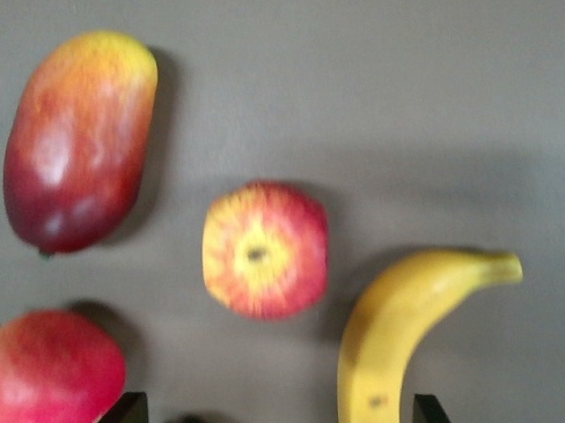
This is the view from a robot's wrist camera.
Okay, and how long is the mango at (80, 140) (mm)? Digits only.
113
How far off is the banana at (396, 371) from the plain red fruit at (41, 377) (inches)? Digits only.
7.3
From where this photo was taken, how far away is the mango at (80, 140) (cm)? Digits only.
21.1
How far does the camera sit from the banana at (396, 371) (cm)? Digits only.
24.8
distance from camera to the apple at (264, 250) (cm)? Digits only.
20.8
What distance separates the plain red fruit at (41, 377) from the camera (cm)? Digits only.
22.6
